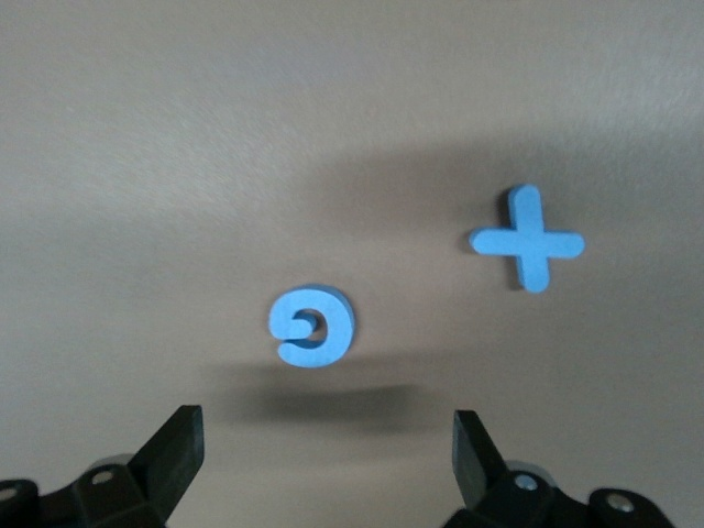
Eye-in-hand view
open gripper how much for the curled blue letter at (292,321)? A rough figure will do. Use a full sentence.
The breadth of the curled blue letter at (292,321) is about 3 centimetres.
